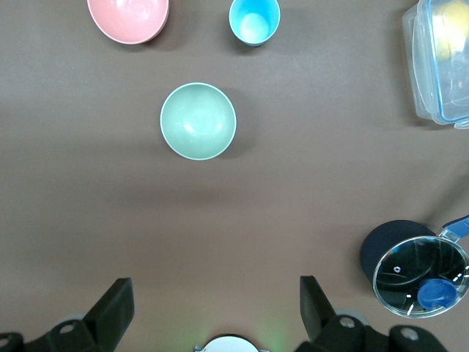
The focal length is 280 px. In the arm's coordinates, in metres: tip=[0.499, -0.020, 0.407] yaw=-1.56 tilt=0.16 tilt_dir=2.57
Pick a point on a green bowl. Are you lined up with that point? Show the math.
Green bowl: at (198, 121)
Going straight down, the gripper lands at: (247, 155)
Gap right in the image: about -0.092 m
Gap up in the image: about 0.067 m
Image right, in the arm's axes = (cos(yaw), sin(yaw)) = (cos(-1.56), sin(-1.56)) = (0.011, -1.000)
Image up, in the arm's axes = (-sin(yaw), cos(yaw)) = (1.000, 0.011)
Move = gap right * image right + gap up * image up = -0.092 * (0.011, -1.000) + 0.067 * (1.000, 0.011) = (0.066, 0.093) m
Goal = tip + move = (0.499, -0.020) + (0.066, 0.093) = (0.565, 0.073) m
Length of the move = sqrt(0.066^2 + 0.093^2) = 0.114 m
Lined up (within 0.02 m)? 0.114 >= 0.02, so no
